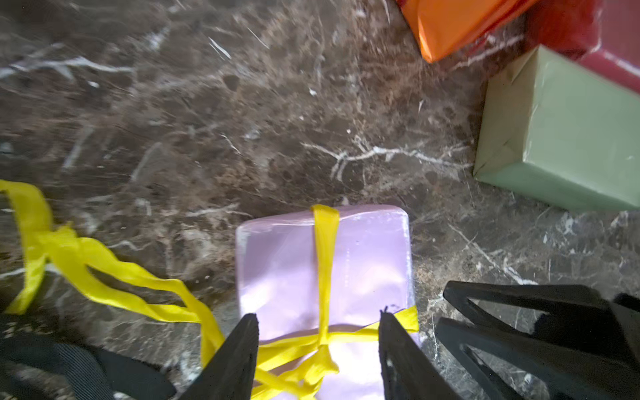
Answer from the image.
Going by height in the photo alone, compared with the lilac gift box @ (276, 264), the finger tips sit lower.
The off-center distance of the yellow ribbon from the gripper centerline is 20.5 centimeters left.
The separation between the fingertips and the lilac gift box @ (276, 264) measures 6.2 centimeters.
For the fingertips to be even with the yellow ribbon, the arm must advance 8.7 centimeters.
